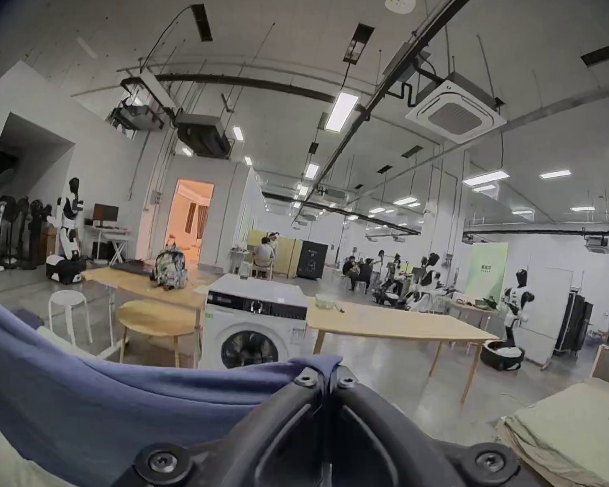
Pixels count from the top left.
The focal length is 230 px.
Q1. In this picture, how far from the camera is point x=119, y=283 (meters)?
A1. 1.19 m

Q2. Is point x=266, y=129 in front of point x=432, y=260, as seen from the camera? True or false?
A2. False

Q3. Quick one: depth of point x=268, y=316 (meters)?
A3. 1.23 m

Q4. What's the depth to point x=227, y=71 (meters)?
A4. 4.36 m

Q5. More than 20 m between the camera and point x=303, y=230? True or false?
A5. False

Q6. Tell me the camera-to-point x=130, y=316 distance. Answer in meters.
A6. 1.37 m

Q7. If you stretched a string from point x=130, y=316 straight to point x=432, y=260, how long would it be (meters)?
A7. 4.29 m

